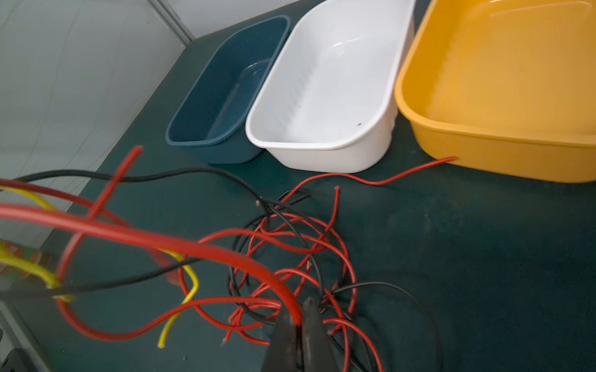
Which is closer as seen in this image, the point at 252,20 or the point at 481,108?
the point at 481,108

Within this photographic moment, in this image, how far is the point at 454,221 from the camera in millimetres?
208

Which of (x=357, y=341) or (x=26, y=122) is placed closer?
(x=357, y=341)

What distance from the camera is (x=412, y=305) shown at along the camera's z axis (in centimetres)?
19.6

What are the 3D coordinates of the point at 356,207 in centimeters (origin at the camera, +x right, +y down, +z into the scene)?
(5.8, 1.8, 25.4)

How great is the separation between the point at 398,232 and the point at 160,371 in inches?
10.53

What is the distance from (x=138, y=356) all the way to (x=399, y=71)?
387 mm

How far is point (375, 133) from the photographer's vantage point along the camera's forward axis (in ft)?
0.738

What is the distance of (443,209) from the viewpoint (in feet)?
0.710

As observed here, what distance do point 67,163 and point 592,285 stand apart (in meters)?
0.842

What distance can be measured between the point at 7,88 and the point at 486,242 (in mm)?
817

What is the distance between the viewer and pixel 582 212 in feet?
0.571

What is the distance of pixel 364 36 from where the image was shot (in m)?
0.363

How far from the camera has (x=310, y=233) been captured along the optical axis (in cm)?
26.3

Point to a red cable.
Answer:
[230, 254]

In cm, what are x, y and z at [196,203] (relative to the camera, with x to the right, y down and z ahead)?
(-14.6, 2.2, 37.5)

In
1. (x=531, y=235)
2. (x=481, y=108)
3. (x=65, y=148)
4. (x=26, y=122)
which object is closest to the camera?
(x=531, y=235)

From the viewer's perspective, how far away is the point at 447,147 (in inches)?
8.02
